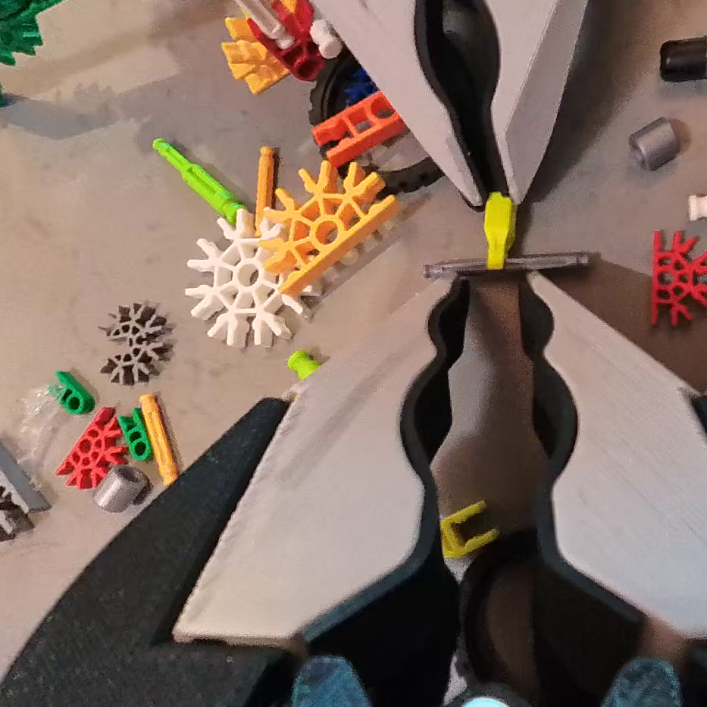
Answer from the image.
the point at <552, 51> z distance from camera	11.3 centimeters
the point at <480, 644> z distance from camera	14.2 centimeters
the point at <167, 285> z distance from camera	19.2 centimeters
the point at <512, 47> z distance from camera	11.3 centimeters
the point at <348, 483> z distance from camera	8.3 centimeters
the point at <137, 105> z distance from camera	20.5 centimeters
